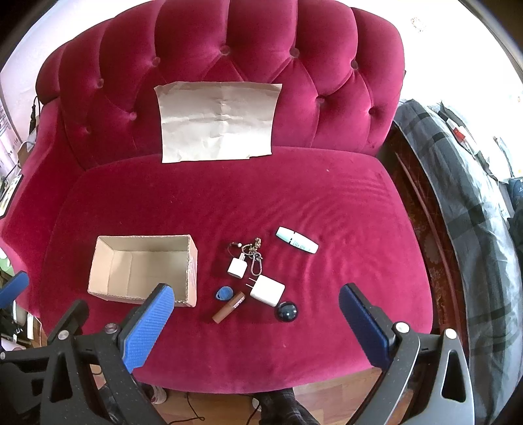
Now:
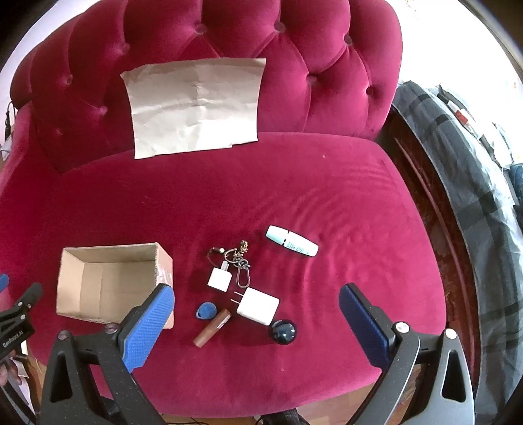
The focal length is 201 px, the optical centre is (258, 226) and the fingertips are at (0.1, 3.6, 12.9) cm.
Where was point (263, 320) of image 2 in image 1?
[271, 301]
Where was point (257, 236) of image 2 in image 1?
[267, 234]
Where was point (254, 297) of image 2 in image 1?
[265, 282]
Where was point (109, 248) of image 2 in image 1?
[142, 237]
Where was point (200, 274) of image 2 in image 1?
[221, 263]
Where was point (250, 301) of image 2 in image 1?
[261, 285]
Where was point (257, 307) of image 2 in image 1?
[267, 290]
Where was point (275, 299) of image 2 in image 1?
[281, 285]
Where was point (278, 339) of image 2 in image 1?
[283, 317]
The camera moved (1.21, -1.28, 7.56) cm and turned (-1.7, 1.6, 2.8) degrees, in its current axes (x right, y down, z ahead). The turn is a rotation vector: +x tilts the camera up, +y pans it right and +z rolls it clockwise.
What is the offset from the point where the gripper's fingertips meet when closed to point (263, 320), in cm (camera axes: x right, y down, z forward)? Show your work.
Match in image 1: (271, 301)
Lens distortion: too large to triangulate
Depth by eye ≈ 26.1 cm
Right of the camera ≈ 0.7 cm
Down from the camera ≈ 13.1 cm
Offset = (right, down, depth) - fingertips = (0.7, 13.1, 26.1) - (0.1, 3.6, 12.9) = (0.6, 9.5, 13.2) cm
Between the fingers? no
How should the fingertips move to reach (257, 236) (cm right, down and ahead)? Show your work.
Match in image 1: (267, 234)
Lens distortion: small
Without the rotation = (267, 234) rotated by (1.7, -1.6, -2.8) degrees = (262, 228)
Shift in y = 228 - 236 = -8 px, too small to triangulate
Depth by eye ≈ 34.3 cm
Right of the camera = (x - centre x) · depth / focal length = (257 - 258) · 34.3 / 201 = -0.2 cm
Down from the camera = (y - centre y) · depth / focal length = (236 - 226) · 34.3 / 201 = 1.7 cm
Offset = (right, down, depth) - fingertips = (-0.2, 1.7, 34.3) - (0.1, 3.6, 12.9) = (-0.3, -1.9, 21.4) cm
Between the fingers? no
